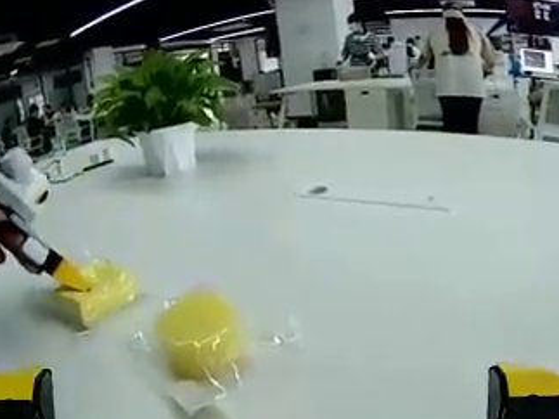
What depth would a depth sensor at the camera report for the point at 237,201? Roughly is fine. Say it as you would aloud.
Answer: twenty-seven inches
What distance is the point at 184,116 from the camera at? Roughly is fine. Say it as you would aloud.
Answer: thirty-four inches
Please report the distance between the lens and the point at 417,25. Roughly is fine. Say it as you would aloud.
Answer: two hundred eighteen inches
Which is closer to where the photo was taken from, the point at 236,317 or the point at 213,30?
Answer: the point at 236,317
